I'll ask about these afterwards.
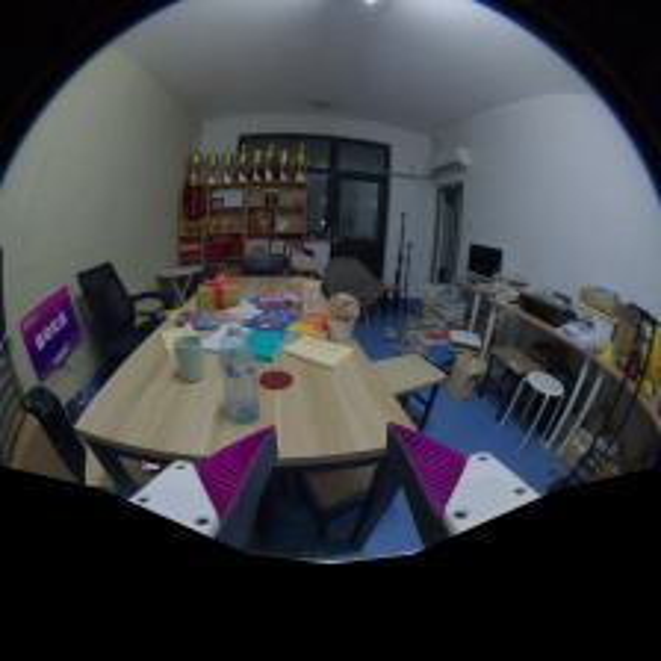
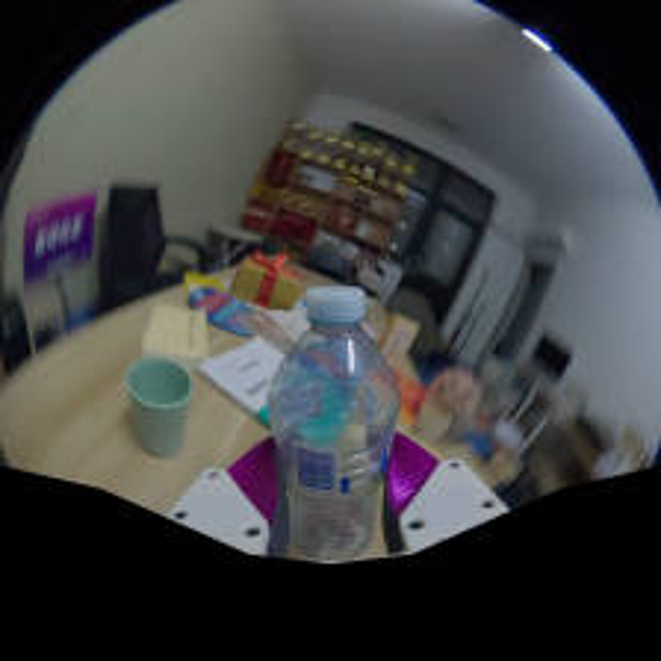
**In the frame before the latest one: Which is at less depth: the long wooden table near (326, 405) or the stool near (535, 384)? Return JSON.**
{"answer": "long wooden table"}

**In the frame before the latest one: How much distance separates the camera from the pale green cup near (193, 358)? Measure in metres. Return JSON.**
{"answer_m": 0.59}

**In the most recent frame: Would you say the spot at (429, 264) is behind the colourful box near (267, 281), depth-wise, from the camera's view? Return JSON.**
{"answer": true}

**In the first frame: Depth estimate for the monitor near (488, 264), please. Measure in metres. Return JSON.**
{"answer_m": 2.47}

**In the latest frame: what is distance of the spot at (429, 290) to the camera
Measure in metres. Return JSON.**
{"answer_m": 3.47}

